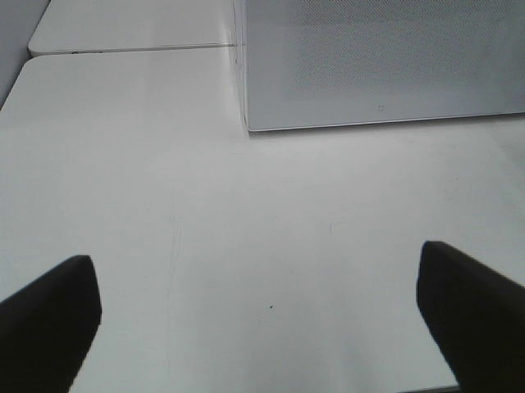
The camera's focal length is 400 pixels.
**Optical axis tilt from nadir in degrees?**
39°.

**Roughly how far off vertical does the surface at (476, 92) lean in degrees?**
1°.

